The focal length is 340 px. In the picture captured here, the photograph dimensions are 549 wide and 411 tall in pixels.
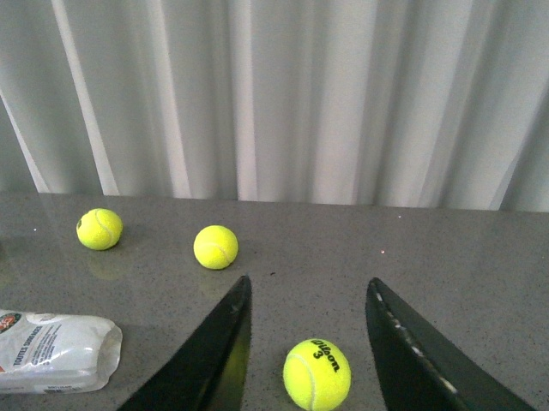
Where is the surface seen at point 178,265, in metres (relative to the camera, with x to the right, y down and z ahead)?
(-0.152, 0.088, 0.541)

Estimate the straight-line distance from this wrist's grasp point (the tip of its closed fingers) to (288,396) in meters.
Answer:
0.311

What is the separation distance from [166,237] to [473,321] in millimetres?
491

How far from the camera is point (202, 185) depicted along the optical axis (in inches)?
28.64

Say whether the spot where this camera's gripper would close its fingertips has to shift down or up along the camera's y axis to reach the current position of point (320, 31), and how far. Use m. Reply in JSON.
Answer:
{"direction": "up", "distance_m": 0.322}

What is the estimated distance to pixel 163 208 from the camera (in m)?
0.695

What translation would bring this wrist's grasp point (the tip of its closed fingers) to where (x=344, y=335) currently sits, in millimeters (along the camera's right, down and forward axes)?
(80, 136, 328)

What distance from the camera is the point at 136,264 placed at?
54.2 cm

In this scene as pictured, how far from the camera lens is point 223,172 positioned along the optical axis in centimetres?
73.2

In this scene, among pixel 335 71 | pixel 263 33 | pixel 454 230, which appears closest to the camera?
pixel 263 33

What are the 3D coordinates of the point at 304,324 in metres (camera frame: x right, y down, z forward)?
(0.038, 0.149, 0.443)

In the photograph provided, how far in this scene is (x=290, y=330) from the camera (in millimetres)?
435

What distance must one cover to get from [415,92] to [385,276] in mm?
339

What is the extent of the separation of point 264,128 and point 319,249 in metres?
0.248

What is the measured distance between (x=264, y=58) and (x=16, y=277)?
523 mm

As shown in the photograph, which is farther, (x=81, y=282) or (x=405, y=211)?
(x=405, y=211)

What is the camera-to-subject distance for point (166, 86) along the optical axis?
61.0 cm

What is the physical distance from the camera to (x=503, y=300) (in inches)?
19.16

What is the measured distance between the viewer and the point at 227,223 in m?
0.651

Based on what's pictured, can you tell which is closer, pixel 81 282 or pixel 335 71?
pixel 81 282

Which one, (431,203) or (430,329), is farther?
(431,203)

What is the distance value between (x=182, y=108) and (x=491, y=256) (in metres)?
0.604

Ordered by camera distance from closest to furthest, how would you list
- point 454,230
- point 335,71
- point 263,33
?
point 263,33, point 335,71, point 454,230

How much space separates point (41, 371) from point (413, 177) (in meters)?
0.660

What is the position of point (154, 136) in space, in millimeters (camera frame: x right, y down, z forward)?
(-246, -150, 696)

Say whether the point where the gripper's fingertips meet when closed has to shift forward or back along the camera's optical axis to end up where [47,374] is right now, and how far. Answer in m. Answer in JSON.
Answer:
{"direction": "forward", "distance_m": 0.224}

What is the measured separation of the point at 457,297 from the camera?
1.610ft
